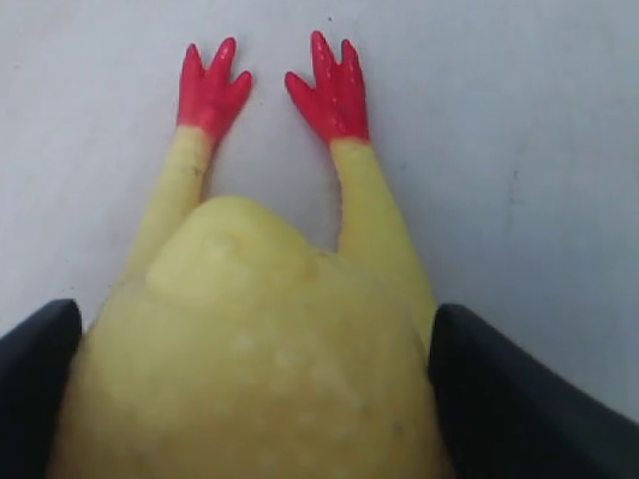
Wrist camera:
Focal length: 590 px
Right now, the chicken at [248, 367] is 28 mm from the gripper tips.
